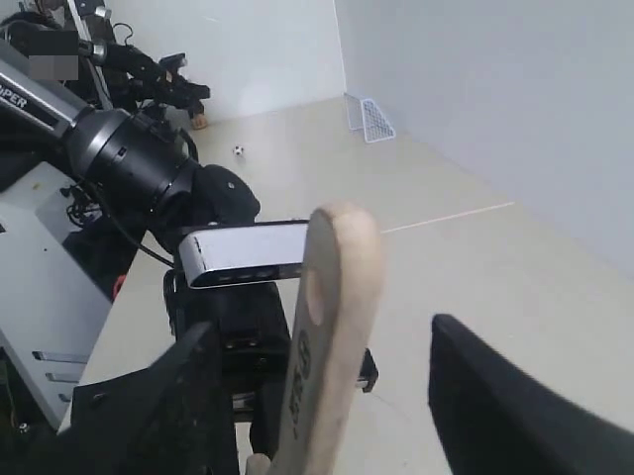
Input: If I'm looking through this camera, how far away is point (317, 162)? Tell me briefly.
Output: Estimated at 1.24m.
Input: What's the z-distance of point (312, 76) from the camera? Tell me briefly.
Output: Estimated at 1.89m.
Input: What depth would a depth sensor at the camera report for point (363, 26)? Answer in a sentence.
Output: Its depth is about 1.55m.
Input: Distance of point (539, 122) from camera < 0.4m?
Output: Nope.
Input: Would you say point (65, 360) lies more than 2m from where the camera is?
Output: Nope.
Input: What's the 3D distance point (365, 194) to point (363, 26)? Answer in a sentence.
Output: My estimate is 0.79m.
Input: Give the depth of point (365, 194) relative to the camera. Tell me briefly.
Output: 0.99m from the camera.
